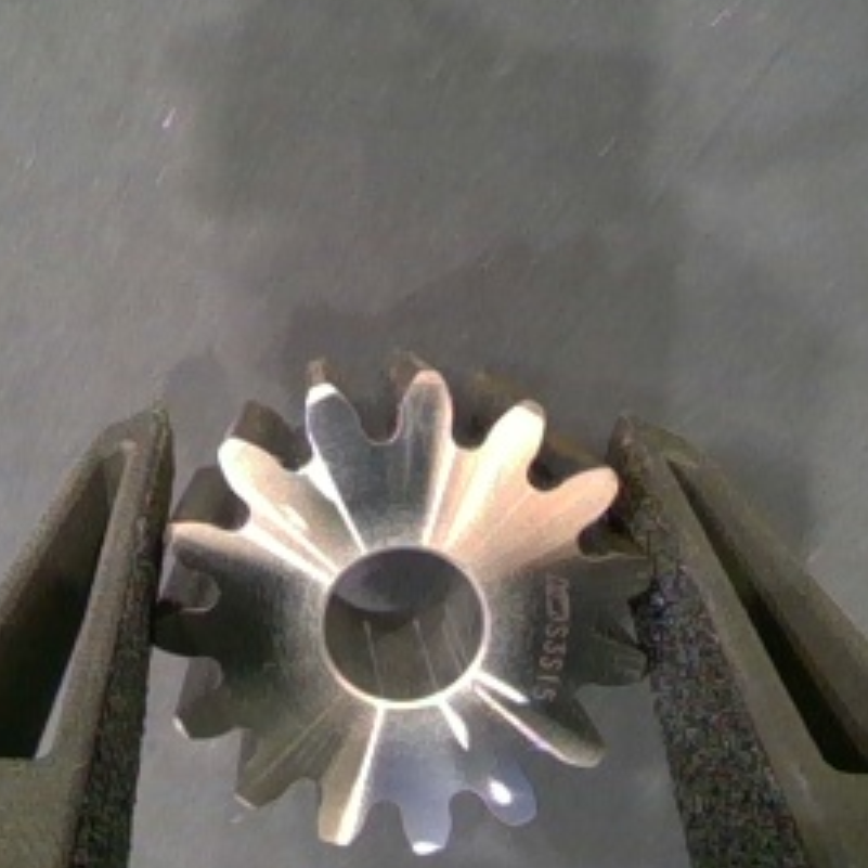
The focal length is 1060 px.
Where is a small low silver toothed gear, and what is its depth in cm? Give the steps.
Location: (411, 622)
Edge pixels: (319, 782), (487, 430)
Apparent size = √((487 - 319)² + (782 - 430)²) = 390 px
Physical size ≈ 4.0 cm
Distance from the camera = focal length · physical size / apparent size = 1060 · 4.0 / 390 = 10.9 cm
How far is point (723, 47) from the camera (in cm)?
13.6
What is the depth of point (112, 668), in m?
0.084
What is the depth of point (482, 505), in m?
0.106
